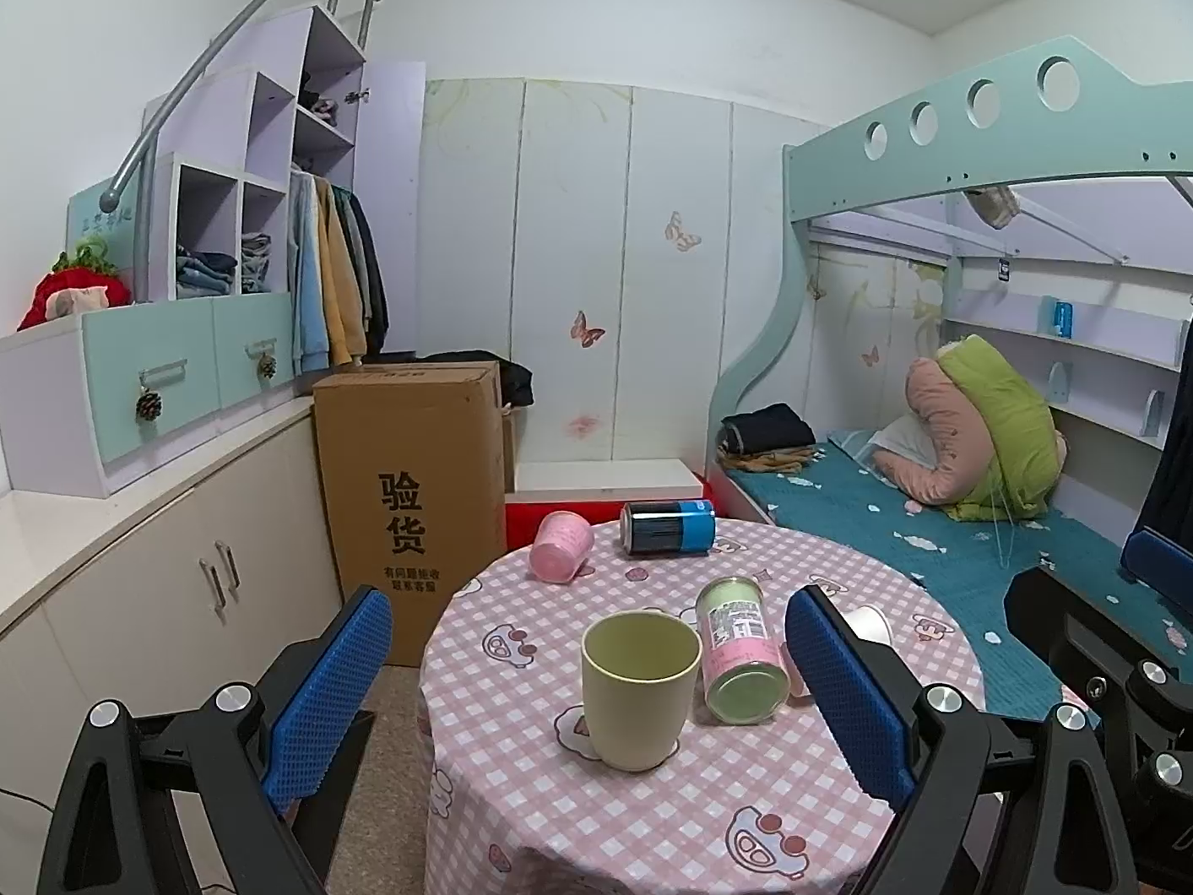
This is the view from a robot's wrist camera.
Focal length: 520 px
If a radar at the camera scanned the scene, which of the pink cup near (x=561, y=548) or the pink-green can near (x=745, y=674) would give the shorter echo delay?
A. the pink-green can
B. the pink cup
A. the pink-green can
In the camera image, which way does the gripper travel when it goes straight from the pink-green can near (x=745, y=674) over to the pink cup near (x=561, y=548): right or left?
A. right
B. left
B. left
From the camera's view, is it untrue that the pink-green can near (x=745, y=674) is not to the right of the pink cup near (x=561, y=548)?
A. no
B. yes
B. yes
